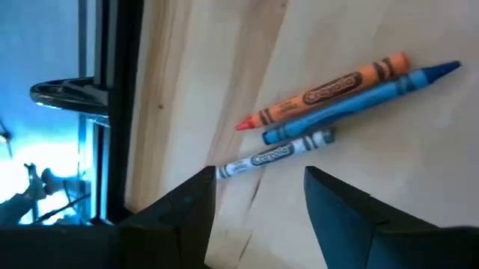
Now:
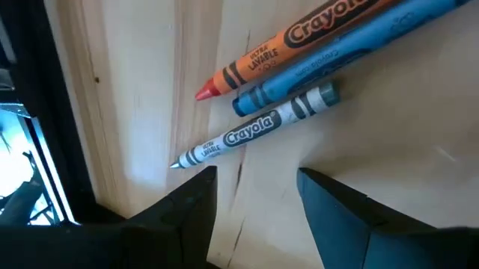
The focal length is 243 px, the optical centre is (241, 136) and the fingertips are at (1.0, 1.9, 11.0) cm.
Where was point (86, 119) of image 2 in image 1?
[141, 135]
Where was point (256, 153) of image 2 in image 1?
[273, 173]
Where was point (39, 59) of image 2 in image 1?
[124, 87]
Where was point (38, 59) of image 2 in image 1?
[124, 87]
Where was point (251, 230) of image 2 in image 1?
[258, 242]
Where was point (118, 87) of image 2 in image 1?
[176, 114]
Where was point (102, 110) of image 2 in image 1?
[157, 130]
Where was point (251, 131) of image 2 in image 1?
[272, 156]
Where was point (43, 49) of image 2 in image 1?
[129, 81]
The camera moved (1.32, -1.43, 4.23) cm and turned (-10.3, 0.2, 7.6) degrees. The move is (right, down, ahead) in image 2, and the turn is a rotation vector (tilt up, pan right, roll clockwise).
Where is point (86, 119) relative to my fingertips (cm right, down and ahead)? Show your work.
Same point in image 1: (141, 135)
Lens distortion: small
Corrected for the turn = (141, 135) rotated by (10.3, -0.2, -7.6) degrees = (137, 105)
Parallax in x = 137 − 86 = 51 px
Pixels from centre = 137 − 241 = -104 px
Depth = (focal length × move right − pixels from centre × move ahead) ÷ parallax = (243 × 1.32 − (-104) × 4.23) ÷ 51 = (320.76 − (-439.92)) ÷ 51 = 760.68 ÷ 51 = 14.9 cm
Right of the camera = (x − centre x) × depth ÷ focal length = (86 − 241) × 14.9 ÷ 243 = -9.5 cm
Down from the camera = (y − centre y) × depth ÷ focal length = (119 − 136) × 14.9 ÷ 243 = -1.0 cm
Offset = (right, down, depth) − fingertips = (-9.5, -1.0, 14.9) − (1.0, 1.9, 11.0) = (-10.5, -2.9, 3.9) cm
Between the fingers? no
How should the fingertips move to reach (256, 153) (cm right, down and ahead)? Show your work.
Same point in image 1: (273, 173)
Lens distortion: small
Corrected for the turn = (273, 173) rotated by (10.3, -0.2, -7.6) degrees = (274, 125)
Parallax in y = 125 − 153 = -28 px
Pixels from centre = 125 − 136 = -11 px
Depth = (focal length × move down − pixels from centre × move ahead) ÷ parallax = (243 × (-1.43) − (-11) × 4.23) ÷ (-28) = (-347.49 − (-46.53)) ÷ (-28) = -300.96 ÷ (-28) = 10.7 cm
Right of the camera = (x − centre x) × depth ÷ focal length = (256 − 241) × 10.7 ÷ 243 = 0.7 cm
Down from the camera = (y − centre y) × depth ÷ focal length = (153 − 136) × 10.7 ÷ 243 = 0.7 cm
Offset = (right, down, depth) − fingertips = (0.7, 0.7, 10.7) − (1.0, 1.9, 11.0) = (-0.3, -1.2, -0.3) cm
Between the fingers? maybe
